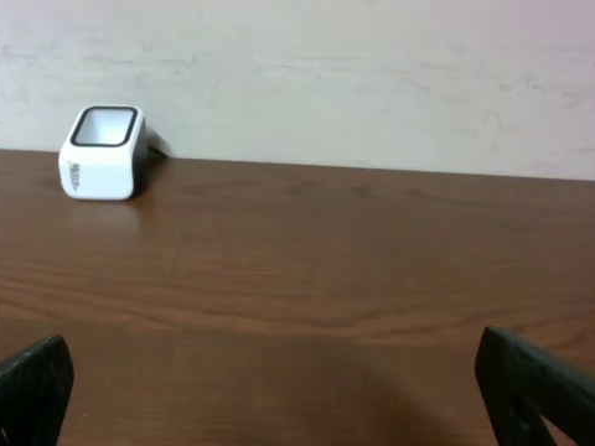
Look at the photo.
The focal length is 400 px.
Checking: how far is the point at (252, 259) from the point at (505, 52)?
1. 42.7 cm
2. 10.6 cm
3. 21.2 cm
1. 42.7 cm
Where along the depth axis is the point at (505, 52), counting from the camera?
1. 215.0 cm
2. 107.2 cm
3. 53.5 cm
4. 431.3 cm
3. 53.5 cm
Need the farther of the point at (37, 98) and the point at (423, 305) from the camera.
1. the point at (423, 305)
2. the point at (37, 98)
2. the point at (37, 98)
